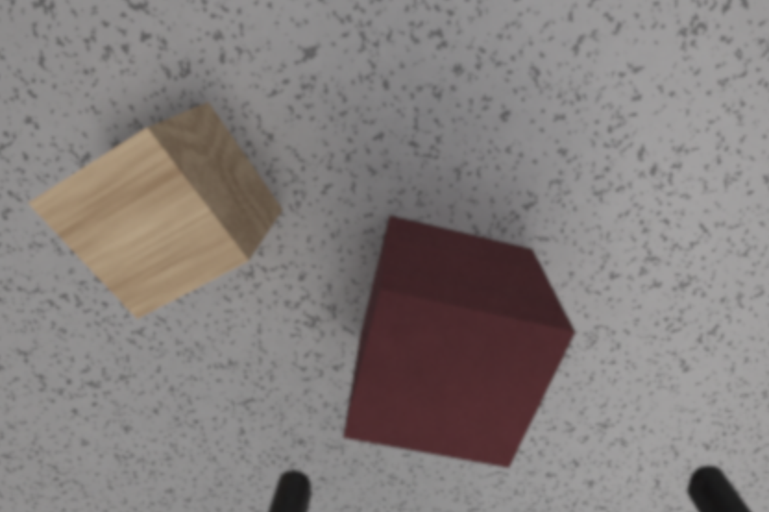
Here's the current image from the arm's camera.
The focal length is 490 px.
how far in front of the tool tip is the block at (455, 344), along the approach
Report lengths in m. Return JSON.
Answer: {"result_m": 0.04}
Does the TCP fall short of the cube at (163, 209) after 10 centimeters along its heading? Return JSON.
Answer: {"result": false}
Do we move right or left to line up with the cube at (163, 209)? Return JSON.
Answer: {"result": "left"}
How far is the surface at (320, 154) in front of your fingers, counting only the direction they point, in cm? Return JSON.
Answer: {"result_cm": 9}
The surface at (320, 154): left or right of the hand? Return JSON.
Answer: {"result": "left"}
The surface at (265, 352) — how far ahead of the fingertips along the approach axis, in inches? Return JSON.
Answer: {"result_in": 4}
